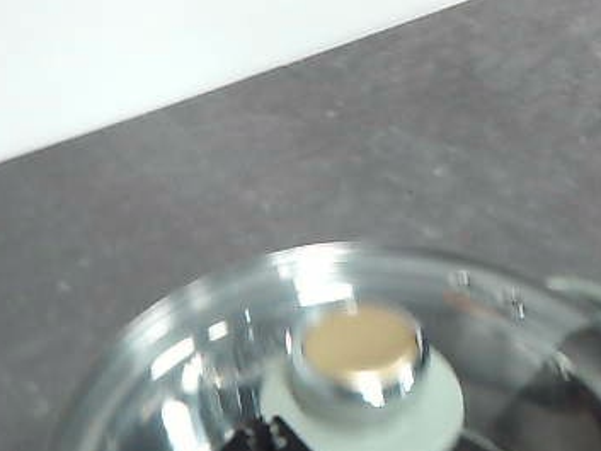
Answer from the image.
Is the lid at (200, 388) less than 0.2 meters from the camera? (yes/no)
No
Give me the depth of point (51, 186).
Its depth is about 0.721 meters.
